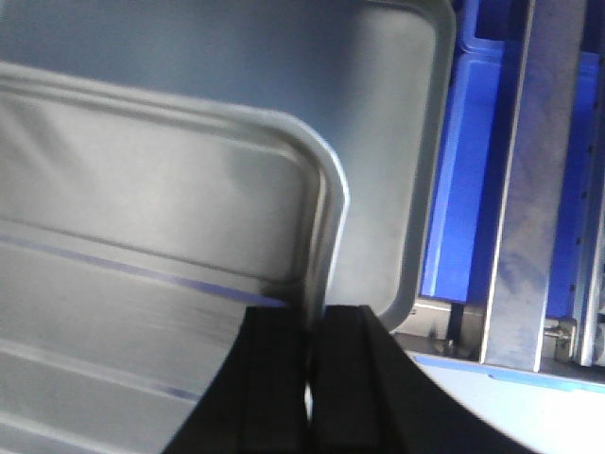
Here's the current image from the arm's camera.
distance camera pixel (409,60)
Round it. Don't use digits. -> Thirty-three centimetres
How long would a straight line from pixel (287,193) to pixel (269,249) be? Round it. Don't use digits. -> Two centimetres
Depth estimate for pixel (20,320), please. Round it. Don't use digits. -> Seventeen centimetres
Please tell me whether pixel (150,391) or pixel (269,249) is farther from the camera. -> Pixel (150,391)
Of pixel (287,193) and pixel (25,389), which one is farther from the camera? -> Pixel (25,389)
